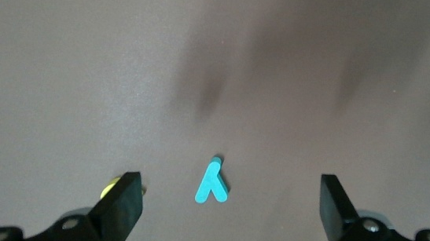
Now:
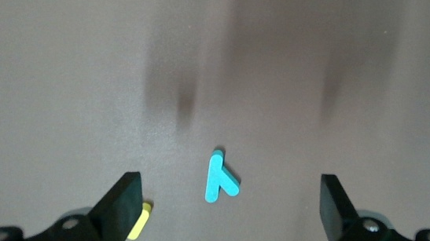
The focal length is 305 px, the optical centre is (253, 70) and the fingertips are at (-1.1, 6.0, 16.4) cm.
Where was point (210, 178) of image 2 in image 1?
[204, 181]
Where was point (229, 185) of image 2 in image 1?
[220, 191]
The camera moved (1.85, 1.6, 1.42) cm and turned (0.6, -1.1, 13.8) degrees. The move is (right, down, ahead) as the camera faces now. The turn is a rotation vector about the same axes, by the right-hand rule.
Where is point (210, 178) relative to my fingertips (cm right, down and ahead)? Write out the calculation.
Same point in image 1: (204, 181)
Lens distortion: small
Corrected for the turn = (204, 181) rotated by (-0.6, 1.1, -13.8) degrees = (238, 192)
Parallax in x = 238 − 210 = 28 px
Pixels from centre = 238 − 253 = -15 px
Depth = (focal length × move right − pixels from centre × move ahead) ÷ parallax = (305 × 1.85 − (-15) × 1.42) ÷ 28 = (564.25 − (-21.3)) ÷ 28 = 585.55 ÷ 28 = 20.9 cm
Right of the camera = (x − centre x) × depth ÷ focal length = (210 − 253) × 20.9 ÷ 305 = -2.9 cm
Down from the camera = (y − centre y) × depth ÷ focal length = (178 − 70) × 20.9 ÷ 305 = 7.4 cm
From the fingertips = (right, down, depth) − fingertips = (-2.9, 7.4, 20.9) − (-1.1, 6.0, 16.4) = (-1.8, 1.4, 4.5) cm
Is that point where the fingertips would close? no
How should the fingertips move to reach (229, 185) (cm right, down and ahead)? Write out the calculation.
Same point in image 1: (220, 191)
Lens distortion: small
Corrected for the turn = (220, 191) rotated by (-0.6, 1.1, -13.8) degrees = (256, 198)
Parallax in x = 256 − 229 = 27 px
Pixels from centre = 256 − 253 = 3 px
Depth = (focal length × move right − pixels from centre × move ahead) ÷ parallax = (305 × 1.85 − 3 × 1.42) ÷ 27 = (564.25 − 4.26) ÷ 27 = 559.99 ÷ 27 = 20.7 cm
Right of the camera = (x − centre x) × depth ÷ focal length = (229 − 253) × 20.7 ÷ 305 = -1.6 cm
Down from the camera = (y − centre y) × depth ÷ focal length = (185 − 70) × 20.7 ÷ 305 = 7.8 cm
From the fingertips = (right, down, depth) − fingertips = (-1.6, 7.8, 20.7) − (-1.1, 6.0, 16.4) = (-0.5, 1.8, 4.3) cm
Is that point where the fingertips would close? no
